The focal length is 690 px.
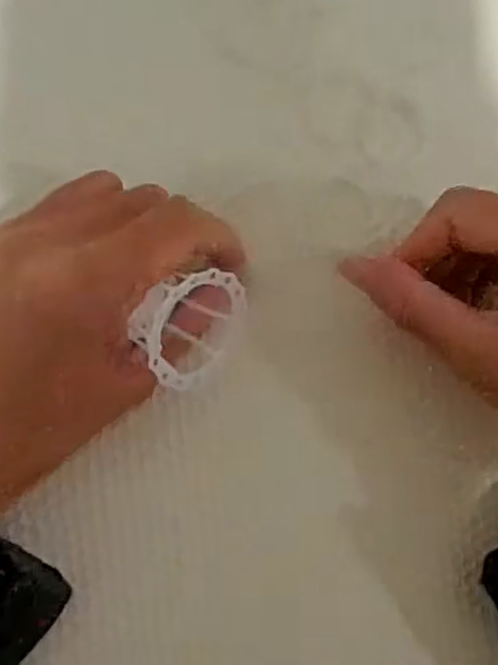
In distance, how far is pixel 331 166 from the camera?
0.269 meters

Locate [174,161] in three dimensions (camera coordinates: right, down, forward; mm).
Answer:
(-28, -65, 263)

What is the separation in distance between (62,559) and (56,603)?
0.015 m

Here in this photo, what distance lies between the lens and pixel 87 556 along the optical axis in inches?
10.56

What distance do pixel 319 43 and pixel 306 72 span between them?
0.043 ft

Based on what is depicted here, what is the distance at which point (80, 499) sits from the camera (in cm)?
26.6

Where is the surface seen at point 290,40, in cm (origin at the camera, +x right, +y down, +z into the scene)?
(1.6, -11.6, 26.9)

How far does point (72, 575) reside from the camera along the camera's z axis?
26.5 centimetres

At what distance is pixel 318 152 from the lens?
0.269 metres

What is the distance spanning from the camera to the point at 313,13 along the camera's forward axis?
0.269 meters

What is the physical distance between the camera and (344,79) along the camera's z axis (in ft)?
0.888

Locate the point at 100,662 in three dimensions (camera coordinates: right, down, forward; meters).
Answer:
(-0.055, 0.124, 0.269)

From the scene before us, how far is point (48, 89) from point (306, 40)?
10.0 centimetres

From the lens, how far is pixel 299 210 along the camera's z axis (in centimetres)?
26.7

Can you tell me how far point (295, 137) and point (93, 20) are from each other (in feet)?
0.282

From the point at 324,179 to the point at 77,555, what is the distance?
17.1 centimetres

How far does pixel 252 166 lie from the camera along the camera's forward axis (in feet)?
0.876
